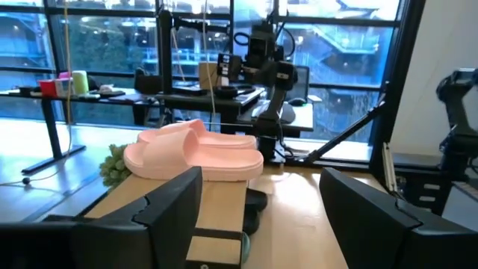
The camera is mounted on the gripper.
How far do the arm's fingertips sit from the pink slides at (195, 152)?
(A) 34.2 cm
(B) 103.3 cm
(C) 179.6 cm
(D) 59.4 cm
A
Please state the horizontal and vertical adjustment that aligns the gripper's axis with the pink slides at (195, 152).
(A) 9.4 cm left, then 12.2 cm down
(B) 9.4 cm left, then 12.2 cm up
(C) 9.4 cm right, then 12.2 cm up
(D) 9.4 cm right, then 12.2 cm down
A
